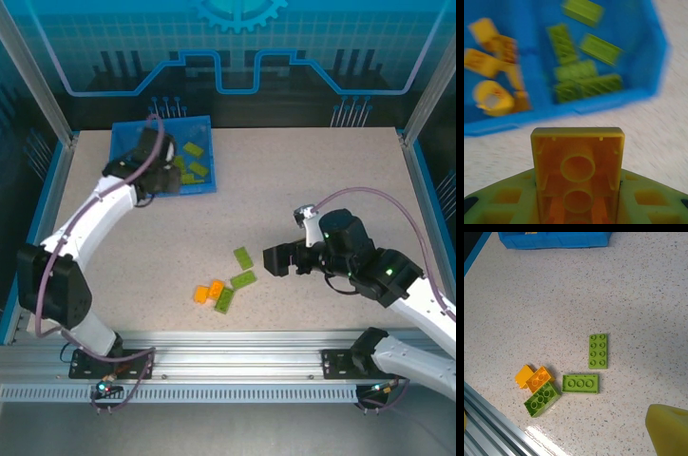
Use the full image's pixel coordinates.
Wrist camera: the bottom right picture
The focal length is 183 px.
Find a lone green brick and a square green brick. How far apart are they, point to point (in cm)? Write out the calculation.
Lone green brick: at (598, 351), depth ≈ 32.4 cm
Square green brick: at (541, 399), depth ≈ 33.8 cm
Offset across the image ≈ 13.5 cm
Depth offset = 33.8 − 32.4 = 1.4 cm
Straight-line distance = √(offset across the image² + depth offset²) = √(13.5² + 1.4²) = 13.6 cm
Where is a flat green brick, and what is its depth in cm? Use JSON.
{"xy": [579, 383], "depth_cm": 32.0}
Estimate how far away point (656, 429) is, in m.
0.085
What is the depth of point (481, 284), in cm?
57.9
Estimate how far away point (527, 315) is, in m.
0.442
